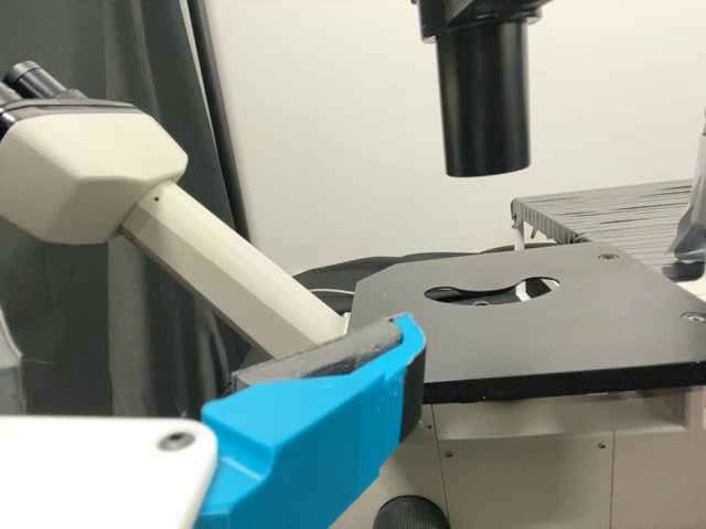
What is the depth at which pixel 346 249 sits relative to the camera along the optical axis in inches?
46.58

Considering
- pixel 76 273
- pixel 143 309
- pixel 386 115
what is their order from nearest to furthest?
pixel 76 273 → pixel 143 309 → pixel 386 115

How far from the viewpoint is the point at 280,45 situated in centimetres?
106.9

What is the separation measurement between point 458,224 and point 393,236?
0.154 meters

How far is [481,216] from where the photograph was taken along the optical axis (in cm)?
110.6

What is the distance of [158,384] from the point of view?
99.6 cm

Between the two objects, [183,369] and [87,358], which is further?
[183,369]

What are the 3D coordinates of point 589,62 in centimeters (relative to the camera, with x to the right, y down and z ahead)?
(47.4, -40.8, 97.5)

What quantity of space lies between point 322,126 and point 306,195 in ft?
0.546

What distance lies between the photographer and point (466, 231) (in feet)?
3.682

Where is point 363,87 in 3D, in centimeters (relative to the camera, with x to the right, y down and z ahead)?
(2.3, -39.3, 106.7)

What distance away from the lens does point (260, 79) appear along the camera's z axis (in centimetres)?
109.7

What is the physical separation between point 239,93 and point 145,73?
0.673ft

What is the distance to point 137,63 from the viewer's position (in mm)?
970

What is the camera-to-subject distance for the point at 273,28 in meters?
1.061

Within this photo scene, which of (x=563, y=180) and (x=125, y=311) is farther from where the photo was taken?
(x=563, y=180)

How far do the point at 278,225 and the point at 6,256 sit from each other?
0.576 m

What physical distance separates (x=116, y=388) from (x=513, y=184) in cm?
91.0

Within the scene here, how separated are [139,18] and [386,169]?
58.9 centimetres

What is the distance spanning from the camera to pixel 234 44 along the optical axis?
1.084m

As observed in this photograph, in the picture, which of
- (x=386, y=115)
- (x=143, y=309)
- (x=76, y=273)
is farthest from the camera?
(x=386, y=115)

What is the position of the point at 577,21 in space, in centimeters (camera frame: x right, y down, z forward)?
(44.2, -48.2, 95.9)

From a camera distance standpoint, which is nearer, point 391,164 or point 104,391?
point 104,391
